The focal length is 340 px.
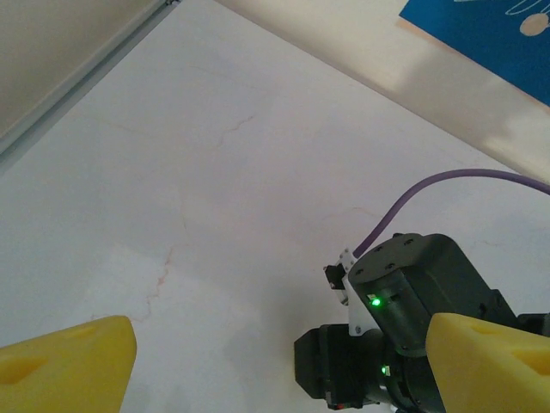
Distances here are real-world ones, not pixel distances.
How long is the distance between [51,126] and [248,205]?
252 millimetres

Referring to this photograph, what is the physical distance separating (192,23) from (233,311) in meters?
0.478

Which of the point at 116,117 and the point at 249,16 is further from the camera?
the point at 249,16

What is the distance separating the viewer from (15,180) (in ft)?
1.166

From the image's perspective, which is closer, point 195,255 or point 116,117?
point 195,255

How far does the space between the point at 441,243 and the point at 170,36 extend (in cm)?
52.0

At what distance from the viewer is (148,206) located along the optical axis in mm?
393

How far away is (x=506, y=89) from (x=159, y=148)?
0.618 m

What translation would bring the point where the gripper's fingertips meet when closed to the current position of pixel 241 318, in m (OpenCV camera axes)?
(-0.039, 0.088, 0.276)

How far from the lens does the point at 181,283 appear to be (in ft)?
1.198

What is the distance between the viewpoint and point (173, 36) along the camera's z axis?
53.8 centimetres

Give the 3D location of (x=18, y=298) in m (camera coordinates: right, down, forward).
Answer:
(-0.238, 0.086, 0.309)

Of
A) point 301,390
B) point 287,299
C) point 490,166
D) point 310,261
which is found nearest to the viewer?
point 301,390

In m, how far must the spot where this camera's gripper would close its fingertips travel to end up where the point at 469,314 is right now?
0.143

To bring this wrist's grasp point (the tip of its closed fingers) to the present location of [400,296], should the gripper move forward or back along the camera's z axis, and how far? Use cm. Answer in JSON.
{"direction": "forward", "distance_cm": 10.3}

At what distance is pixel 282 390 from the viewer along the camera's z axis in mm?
350

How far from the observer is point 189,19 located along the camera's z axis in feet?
1.873

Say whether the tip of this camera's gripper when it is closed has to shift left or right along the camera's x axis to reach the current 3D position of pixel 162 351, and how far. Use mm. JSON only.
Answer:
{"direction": "left", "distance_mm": 112}

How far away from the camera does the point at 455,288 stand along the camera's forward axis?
0.187 metres

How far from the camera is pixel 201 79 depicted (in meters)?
0.515

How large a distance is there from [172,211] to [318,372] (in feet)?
0.777

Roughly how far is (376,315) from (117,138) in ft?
1.202

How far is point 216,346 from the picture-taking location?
348 millimetres

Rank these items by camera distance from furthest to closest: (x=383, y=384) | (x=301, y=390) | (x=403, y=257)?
(x=301, y=390) → (x=383, y=384) → (x=403, y=257)

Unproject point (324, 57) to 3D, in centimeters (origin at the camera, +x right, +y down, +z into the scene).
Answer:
(9.7, -29.5, 66.9)

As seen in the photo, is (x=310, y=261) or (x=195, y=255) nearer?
(x=195, y=255)

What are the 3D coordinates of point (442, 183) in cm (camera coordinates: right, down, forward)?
(29.6, -4.0, 59.7)
